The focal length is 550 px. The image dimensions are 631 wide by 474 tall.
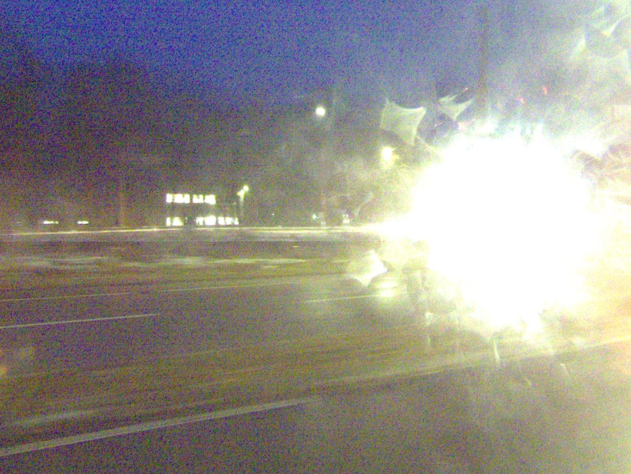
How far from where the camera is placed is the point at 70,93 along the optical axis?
46441 mm

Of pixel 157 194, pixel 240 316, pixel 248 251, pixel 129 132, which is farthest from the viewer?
pixel 157 194

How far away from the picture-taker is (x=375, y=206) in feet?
113

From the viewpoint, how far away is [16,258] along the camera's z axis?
13166mm

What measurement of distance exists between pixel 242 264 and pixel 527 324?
28.6 feet

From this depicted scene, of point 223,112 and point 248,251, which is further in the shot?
point 223,112

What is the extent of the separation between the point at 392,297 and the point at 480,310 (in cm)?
217

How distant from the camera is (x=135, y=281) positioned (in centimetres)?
1228

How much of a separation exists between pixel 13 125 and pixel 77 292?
36.7 meters

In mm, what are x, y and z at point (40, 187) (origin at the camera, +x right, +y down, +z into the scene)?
(-22356, -3820, 43233)

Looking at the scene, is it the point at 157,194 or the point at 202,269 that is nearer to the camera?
the point at 202,269

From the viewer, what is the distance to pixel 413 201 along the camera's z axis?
238 ft

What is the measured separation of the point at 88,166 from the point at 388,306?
45.2 metres

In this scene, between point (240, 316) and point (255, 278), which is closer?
point (240, 316)

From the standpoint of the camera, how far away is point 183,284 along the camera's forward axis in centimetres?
1265

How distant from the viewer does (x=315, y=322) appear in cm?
825

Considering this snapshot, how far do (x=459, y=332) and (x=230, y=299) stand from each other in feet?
14.4

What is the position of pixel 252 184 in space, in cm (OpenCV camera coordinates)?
(-683, -536, 5894)

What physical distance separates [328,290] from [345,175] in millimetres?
23115

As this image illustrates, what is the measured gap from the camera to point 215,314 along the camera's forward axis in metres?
8.66

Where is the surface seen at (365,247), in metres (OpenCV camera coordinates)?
(1.85, 0.38, 21.36)

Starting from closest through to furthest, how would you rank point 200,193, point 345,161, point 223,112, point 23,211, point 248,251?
1. point 248,251
2. point 345,161
3. point 23,211
4. point 200,193
5. point 223,112

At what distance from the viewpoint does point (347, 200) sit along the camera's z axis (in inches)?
1361
